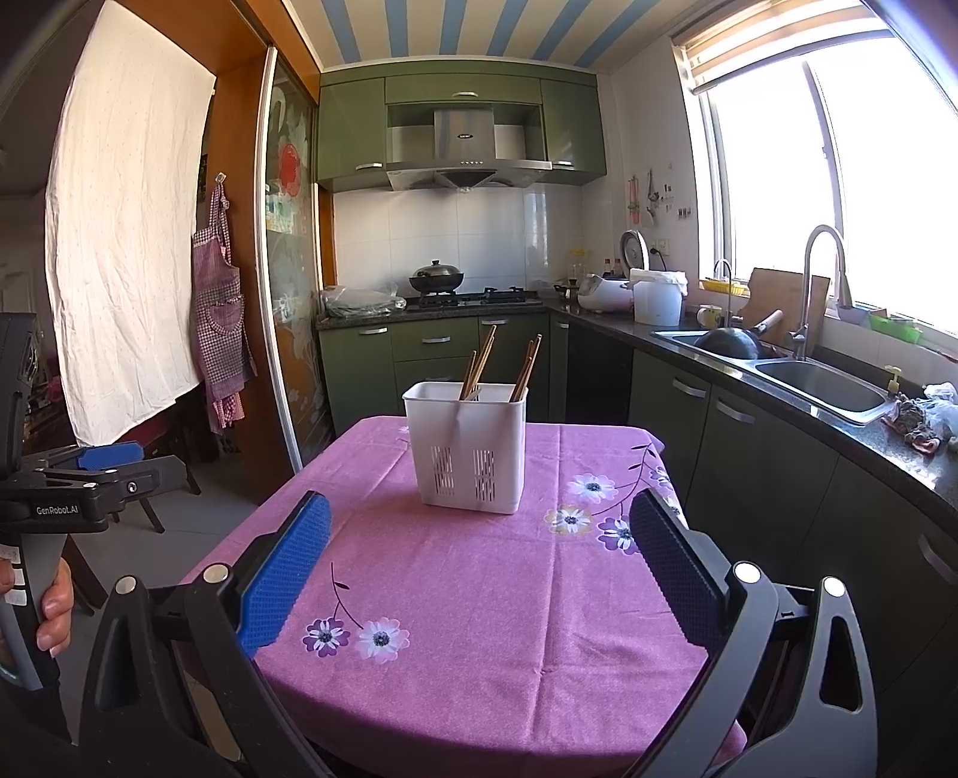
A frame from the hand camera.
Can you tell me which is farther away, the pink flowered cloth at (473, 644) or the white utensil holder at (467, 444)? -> white utensil holder
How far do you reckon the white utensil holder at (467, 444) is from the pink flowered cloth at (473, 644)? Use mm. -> 228
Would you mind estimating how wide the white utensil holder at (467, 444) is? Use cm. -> 13.9
